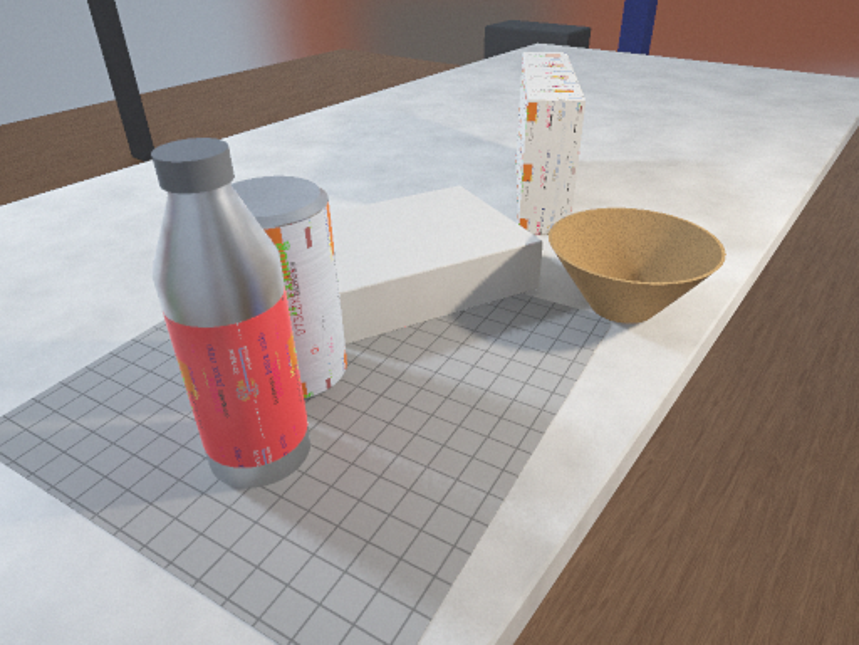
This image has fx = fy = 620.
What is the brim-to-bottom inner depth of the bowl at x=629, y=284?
4.9 centimetres
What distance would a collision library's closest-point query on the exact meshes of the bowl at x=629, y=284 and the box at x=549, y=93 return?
6.3 centimetres
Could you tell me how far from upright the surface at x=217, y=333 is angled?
0 degrees
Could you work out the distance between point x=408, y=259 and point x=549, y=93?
20.2 centimetres
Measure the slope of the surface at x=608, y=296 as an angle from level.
56 degrees
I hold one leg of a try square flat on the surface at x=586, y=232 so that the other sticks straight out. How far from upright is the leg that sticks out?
56 degrees
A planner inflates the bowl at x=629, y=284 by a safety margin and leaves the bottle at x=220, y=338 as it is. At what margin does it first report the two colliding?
19.2 centimetres
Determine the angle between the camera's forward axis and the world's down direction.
56 degrees
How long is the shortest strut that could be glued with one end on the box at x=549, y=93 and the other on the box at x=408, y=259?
4.1 centimetres
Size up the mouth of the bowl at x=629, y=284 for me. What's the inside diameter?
11.4 centimetres
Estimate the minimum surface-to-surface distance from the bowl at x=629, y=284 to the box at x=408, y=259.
1.1 centimetres
